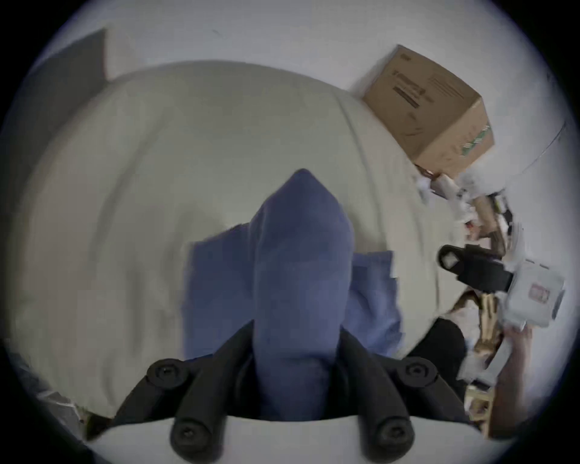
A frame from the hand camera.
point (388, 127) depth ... 70.0 cm
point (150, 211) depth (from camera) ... 17.3 cm
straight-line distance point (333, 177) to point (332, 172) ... 1.5 cm
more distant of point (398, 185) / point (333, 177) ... Point (398, 185)
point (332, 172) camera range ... 32.9 cm
